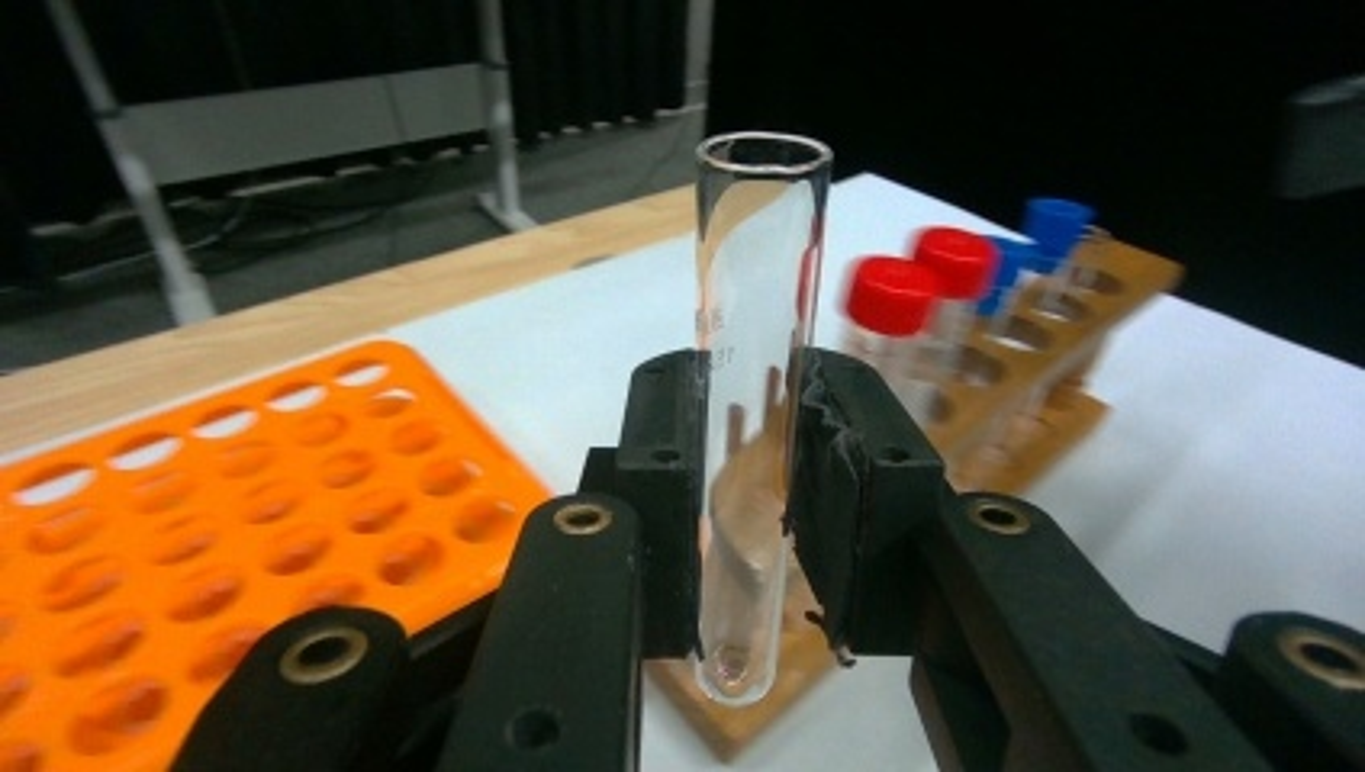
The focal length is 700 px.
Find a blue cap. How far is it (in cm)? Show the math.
Position in the image: (1060, 217)
Edges: (1059, 201), (1059, 265)
Span in the image = 265 − 201 = 64 px
Physical span ≈ 1.9 cm
Depth = focal length × physical span / span in the image = 700 × 1.9 / 64 = 20.8 cm
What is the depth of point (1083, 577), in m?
0.061
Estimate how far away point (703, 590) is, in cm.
9.1
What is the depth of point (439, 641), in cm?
6.5
